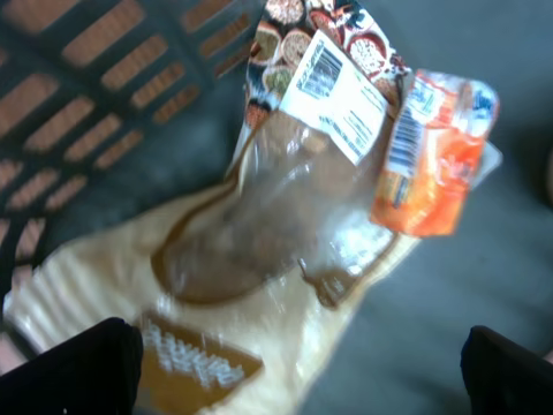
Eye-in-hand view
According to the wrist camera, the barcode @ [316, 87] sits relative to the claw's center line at 4.9 centimetres up.
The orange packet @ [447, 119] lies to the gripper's right.
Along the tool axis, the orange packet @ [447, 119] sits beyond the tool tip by 8.9 centimetres.
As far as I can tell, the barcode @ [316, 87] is 15.4 centimetres from the camera.
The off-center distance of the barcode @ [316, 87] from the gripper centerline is 0.8 centimetres to the right.
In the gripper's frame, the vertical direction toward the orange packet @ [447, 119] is up.
